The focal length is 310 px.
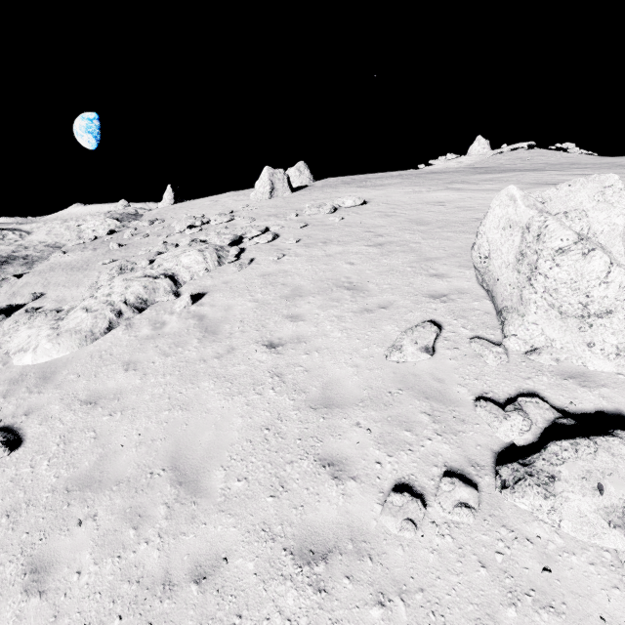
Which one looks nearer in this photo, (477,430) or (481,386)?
(477,430)

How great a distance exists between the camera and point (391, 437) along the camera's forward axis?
15.9ft

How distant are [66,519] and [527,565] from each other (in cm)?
618

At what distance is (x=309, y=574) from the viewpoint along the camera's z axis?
3.63 meters

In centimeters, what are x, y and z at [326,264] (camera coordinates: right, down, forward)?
(49, -167, 1083)

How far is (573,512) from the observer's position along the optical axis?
131 inches

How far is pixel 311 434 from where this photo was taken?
518 centimetres

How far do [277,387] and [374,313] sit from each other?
3040mm

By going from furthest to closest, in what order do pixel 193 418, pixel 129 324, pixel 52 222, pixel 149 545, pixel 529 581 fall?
pixel 52 222 > pixel 129 324 > pixel 193 418 > pixel 149 545 > pixel 529 581

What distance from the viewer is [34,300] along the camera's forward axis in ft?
42.0

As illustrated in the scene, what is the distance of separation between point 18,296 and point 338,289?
14.3m

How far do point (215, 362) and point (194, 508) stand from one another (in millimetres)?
3217

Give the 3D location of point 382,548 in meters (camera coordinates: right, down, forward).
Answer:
(0.83, 2.80, 3.71)

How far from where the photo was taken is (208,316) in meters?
9.10

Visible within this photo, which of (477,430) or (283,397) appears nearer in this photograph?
(477,430)

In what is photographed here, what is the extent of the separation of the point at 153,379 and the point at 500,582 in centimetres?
689

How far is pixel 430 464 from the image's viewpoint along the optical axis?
4.42 m

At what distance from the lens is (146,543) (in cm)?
422

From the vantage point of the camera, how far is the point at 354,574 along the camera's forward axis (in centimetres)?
356

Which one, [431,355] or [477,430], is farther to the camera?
[431,355]

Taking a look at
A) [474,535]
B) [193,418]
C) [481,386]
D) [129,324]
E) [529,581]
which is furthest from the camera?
[129,324]

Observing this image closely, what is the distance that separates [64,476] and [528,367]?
8.25 m

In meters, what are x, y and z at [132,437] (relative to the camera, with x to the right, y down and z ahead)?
(-3.35, 2.32, 5.81)
